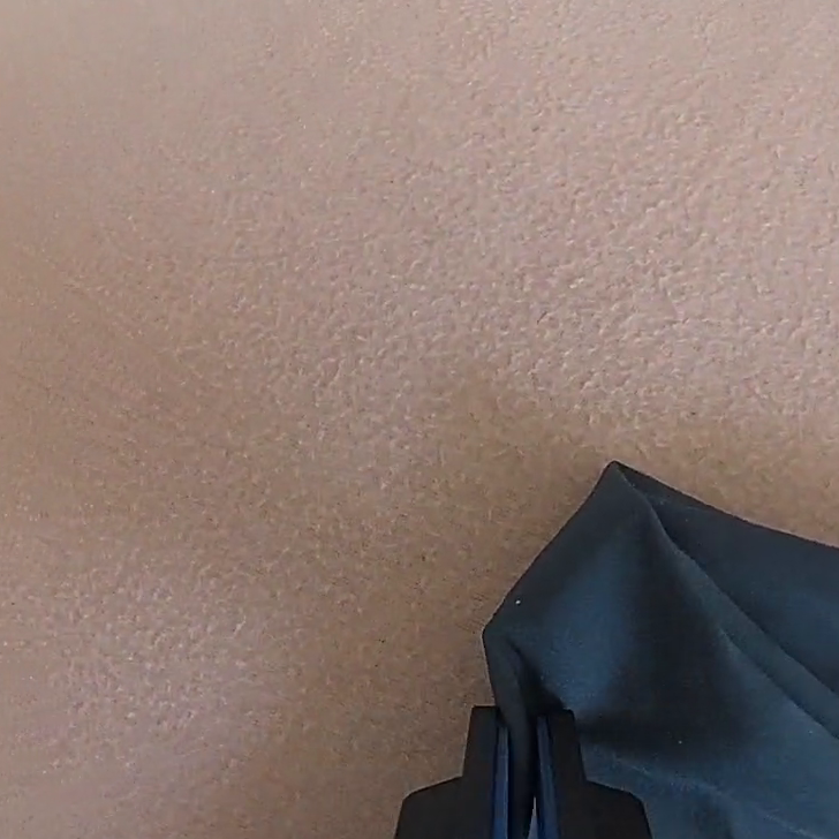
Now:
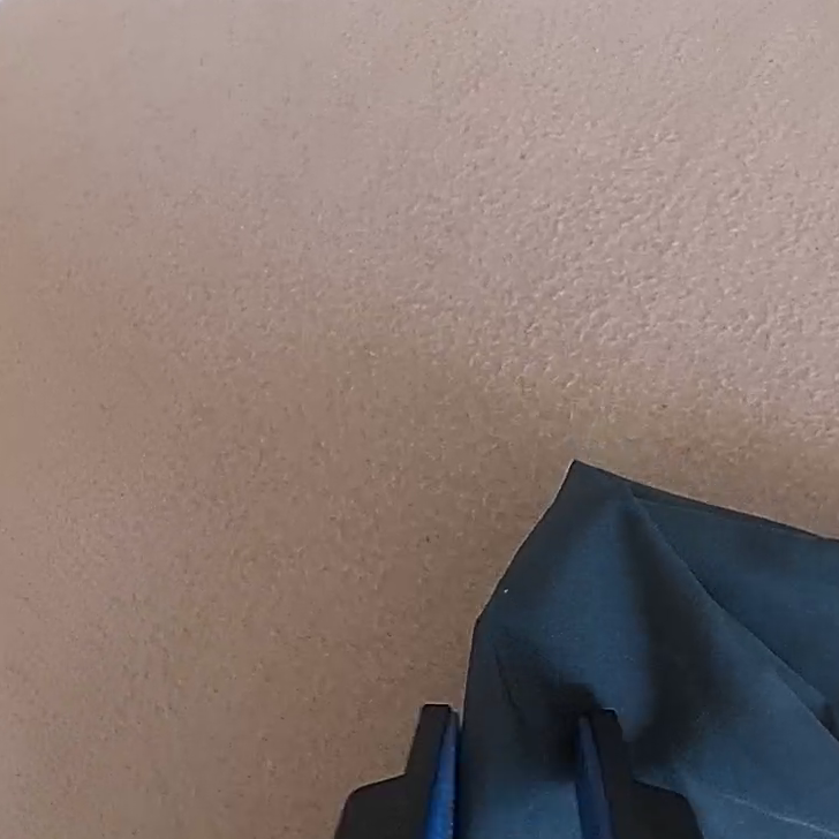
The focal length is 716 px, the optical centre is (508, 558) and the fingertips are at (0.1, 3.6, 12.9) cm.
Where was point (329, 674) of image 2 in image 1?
[305, 712]
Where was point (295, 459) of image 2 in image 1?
[267, 459]
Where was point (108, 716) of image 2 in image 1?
[47, 750]
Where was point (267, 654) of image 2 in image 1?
[233, 687]
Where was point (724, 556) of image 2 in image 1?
[770, 574]
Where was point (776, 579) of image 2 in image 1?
[823, 600]
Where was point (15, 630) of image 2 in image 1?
out of view
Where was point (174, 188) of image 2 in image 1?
[141, 152]
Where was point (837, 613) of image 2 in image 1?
out of view
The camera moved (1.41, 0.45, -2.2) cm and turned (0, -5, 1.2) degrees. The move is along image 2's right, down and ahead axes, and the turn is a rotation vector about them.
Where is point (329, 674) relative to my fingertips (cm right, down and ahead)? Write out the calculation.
In image 1: (305, 712)
Lens distortion: small
Without the rotation = (305, 712) rotated by (0, 5, -1.2) degrees = (374, 712)
Parallax in x = 374 - 329 = 45 px
Pixels from centre = 374 - 508 = -134 px
Depth = (focal length × move right - pixels from centre × move ahead) / parallax = (716 × 1.41 - (-134) × (-2.2)) / 45 = (1009.56 - 294.8) / 45 = 714.76 / 45 = 15.9 cm
Right of the camera ≈ -4.1 cm
Down from the camera ≈ 2.7 cm
From the fingertips = (right, down, depth) - fingertips = (-4.1, 2.7, 15.9) - (0.1, 3.6, 12.9) = (-4.2, -0.9, 3.0) cm
Between the fingers? no
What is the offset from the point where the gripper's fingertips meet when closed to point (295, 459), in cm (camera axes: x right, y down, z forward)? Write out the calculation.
In image 1: (267, 459)
Lens distortion: small
Without the rotation = (267, 459) rotated by (0, 5, -1.2) degrees = (333, 466)
Parallax in x = 333 - 295 = 38 px
Pixels from centre = 333 - 508 = -175 px
Depth = (focal length × move right - pixels from centre × move ahead) / parallax = (716 × 1.41 - (-175) × (-2.2)) / 38 = (1009.56 - 385) / 38 = 624.56 / 38 = 16.4 cm
Right of the camera ≈ -5.1 cm
Down from the camera ≈ -2.4 cm
From the fingertips = (right, down, depth) - fingertips = (-5.1, -2.4, 16.4) - (0.1, 3.6, 12.9) = (-5.2, -6.0, 3.5) cm
Between the fingers? no
